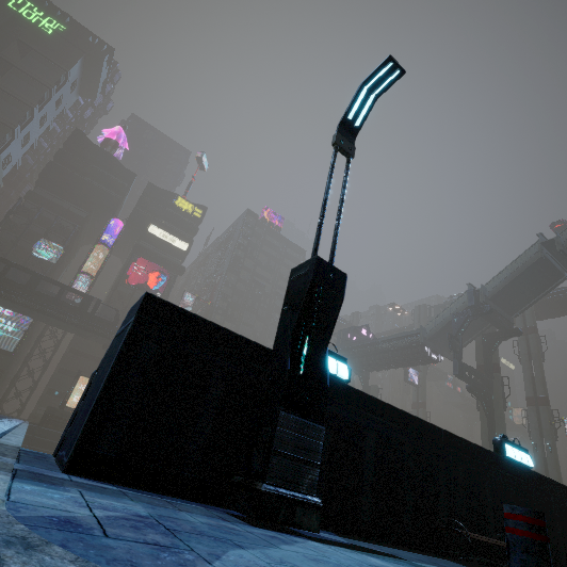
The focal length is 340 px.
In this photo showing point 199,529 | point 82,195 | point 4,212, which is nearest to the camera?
point 199,529

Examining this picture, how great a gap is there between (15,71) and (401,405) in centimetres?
9947

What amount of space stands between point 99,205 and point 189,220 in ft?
53.7

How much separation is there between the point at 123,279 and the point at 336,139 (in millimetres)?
56849

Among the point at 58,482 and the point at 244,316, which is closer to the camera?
the point at 58,482

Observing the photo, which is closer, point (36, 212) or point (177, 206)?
point (36, 212)

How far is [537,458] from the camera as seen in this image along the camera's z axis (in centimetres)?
3842

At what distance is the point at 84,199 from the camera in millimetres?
55119

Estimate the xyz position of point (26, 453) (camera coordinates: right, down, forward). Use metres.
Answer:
(-2.98, 1.96, 3.75)

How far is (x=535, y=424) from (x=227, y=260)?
175 ft

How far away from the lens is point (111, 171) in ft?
196

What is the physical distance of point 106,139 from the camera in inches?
2450

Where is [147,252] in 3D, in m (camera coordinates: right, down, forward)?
(-23.74, -5.44, 58.23)

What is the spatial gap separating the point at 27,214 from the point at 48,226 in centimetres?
369

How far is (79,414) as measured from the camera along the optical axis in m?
3.92

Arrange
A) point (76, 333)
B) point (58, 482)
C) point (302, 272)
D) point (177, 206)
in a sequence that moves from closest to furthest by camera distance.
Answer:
point (58, 482), point (302, 272), point (76, 333), point (177, 206)

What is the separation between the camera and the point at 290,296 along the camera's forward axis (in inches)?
179

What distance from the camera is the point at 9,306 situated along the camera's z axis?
3897 centimetres

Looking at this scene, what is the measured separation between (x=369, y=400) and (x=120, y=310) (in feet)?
174

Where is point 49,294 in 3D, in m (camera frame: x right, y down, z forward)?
(-30.98, 1.49, 43.47)

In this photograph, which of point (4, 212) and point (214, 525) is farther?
point (4, 212)

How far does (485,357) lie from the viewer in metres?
36.2

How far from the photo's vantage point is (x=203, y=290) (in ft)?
234
